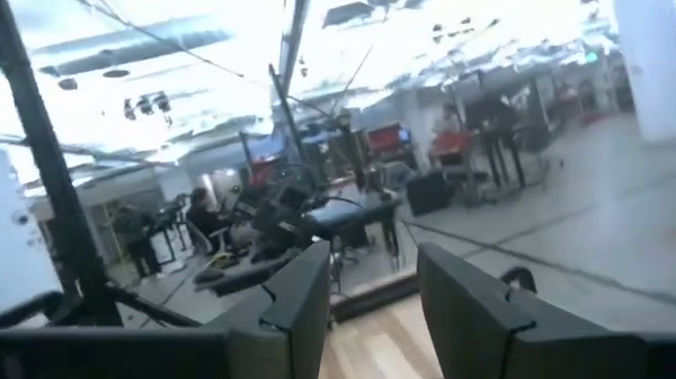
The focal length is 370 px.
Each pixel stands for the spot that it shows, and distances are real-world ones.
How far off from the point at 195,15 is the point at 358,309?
4.626 m

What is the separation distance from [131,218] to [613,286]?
5176 mm

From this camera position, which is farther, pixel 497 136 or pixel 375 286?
pixel 497 136

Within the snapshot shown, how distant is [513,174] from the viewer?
4564mm

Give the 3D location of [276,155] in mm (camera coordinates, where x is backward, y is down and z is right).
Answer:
(-4780, -440, -802)

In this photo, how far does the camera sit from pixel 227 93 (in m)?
4.726

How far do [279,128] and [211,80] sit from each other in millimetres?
1071

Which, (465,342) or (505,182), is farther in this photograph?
(505,182)

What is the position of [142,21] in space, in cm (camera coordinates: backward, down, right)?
(-425.4, -196.5, -228.9)

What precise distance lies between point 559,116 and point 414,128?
1.764m

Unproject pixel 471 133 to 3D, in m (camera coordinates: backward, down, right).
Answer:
(-4.600, -0.712, 1.690)

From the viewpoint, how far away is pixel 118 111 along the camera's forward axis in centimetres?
466.2

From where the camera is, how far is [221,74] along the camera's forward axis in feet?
15.361

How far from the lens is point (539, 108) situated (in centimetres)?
446.5

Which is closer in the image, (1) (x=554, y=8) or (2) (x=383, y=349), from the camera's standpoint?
(2) (x=383, y=349)

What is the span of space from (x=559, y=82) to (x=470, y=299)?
17.208 feet

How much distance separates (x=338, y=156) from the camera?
4682 millimetres

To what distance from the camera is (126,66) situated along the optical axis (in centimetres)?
446.1

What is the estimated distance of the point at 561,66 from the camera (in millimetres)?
4356

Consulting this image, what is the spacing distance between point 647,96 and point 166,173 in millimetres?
5721

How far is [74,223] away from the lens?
0.680 m

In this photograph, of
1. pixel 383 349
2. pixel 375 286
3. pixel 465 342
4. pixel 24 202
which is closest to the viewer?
pixel 465 342

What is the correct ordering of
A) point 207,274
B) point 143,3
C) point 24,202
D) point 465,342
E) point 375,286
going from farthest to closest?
point 143,3 > point 24,202 > point 207,274 > point 375,286 > point 465,342
